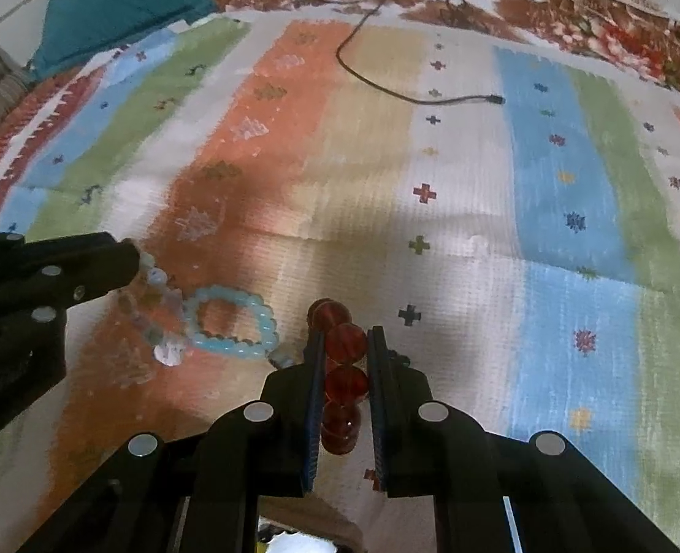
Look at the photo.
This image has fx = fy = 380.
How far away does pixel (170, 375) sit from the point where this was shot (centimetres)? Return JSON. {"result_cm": 24}
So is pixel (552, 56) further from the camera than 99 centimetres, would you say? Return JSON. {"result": false}
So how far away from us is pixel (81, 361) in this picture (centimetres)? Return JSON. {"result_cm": 24}
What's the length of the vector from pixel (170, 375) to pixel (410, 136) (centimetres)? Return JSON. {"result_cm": 30}
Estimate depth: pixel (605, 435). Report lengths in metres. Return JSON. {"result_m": 0.20}
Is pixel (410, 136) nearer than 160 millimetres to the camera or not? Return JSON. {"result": false}
